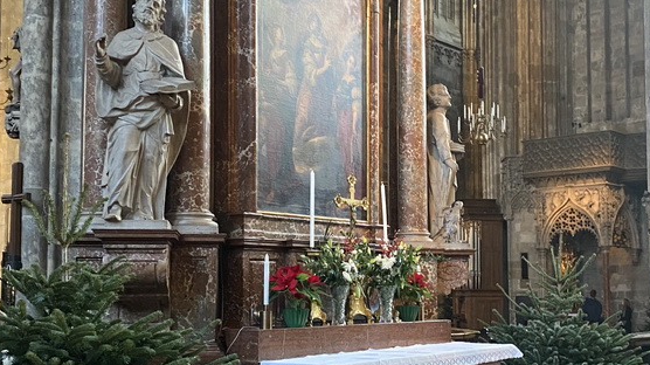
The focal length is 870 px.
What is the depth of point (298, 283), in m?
5.266
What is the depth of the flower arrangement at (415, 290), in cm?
609.4
